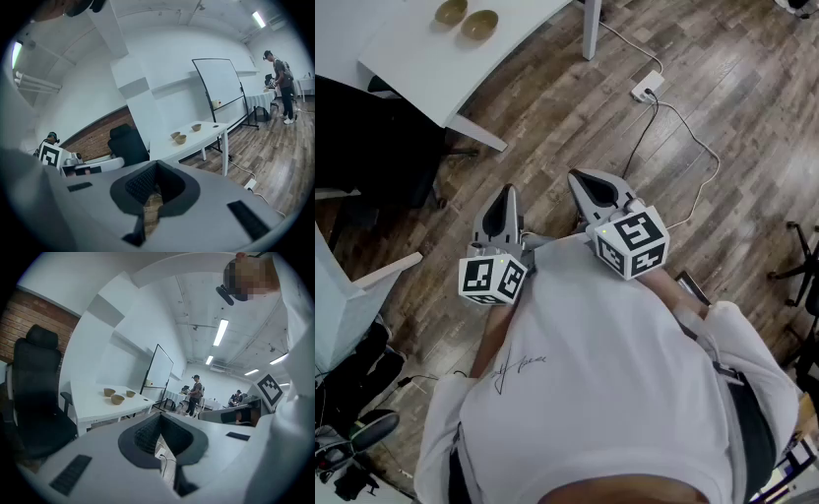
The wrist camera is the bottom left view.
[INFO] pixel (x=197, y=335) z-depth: 250.3cm
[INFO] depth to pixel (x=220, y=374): 417.2cm
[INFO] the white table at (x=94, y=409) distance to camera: 33.0cm
